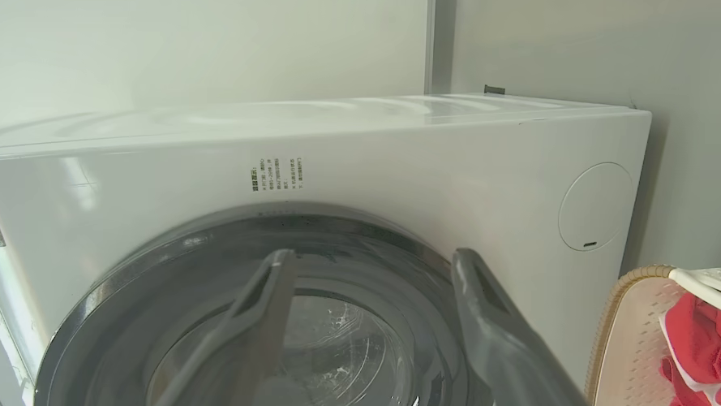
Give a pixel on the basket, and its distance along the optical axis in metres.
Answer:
(611, 317), 0.395 metres

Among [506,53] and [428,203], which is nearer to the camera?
[428,203]

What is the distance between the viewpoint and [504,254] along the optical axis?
45.8 centimetres

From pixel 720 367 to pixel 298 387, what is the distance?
1.500ft

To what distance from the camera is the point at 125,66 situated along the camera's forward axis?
930 mm

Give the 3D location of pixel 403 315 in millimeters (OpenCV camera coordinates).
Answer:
(48, 127, 441)

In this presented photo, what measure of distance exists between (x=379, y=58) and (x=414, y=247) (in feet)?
2.391

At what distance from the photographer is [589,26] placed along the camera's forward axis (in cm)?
59.3

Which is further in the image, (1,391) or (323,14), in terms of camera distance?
(323,14)

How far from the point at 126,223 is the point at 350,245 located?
0.206 metres

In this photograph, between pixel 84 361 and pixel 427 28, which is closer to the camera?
pixel 84 361

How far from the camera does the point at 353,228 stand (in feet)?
1.291

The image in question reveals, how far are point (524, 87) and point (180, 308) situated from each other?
69.0cm

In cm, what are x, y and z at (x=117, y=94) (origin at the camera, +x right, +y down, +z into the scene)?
(-53.2, -23.4, 94.4)

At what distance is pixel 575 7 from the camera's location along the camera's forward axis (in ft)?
2.037

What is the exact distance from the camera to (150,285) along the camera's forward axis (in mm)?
372

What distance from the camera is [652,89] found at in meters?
0.486

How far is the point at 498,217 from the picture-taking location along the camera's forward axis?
0.447 m
